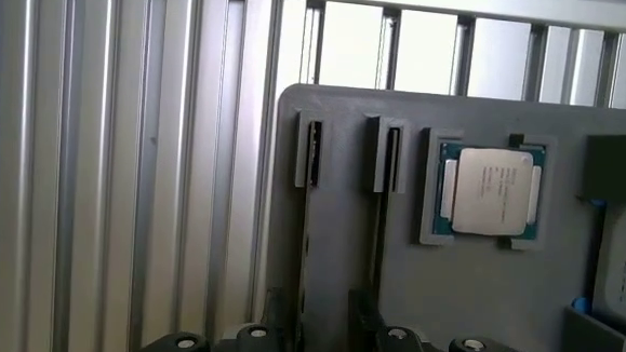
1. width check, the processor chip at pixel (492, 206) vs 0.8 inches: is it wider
yes
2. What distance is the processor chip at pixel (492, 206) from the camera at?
Its depth is about 8.2 inches.
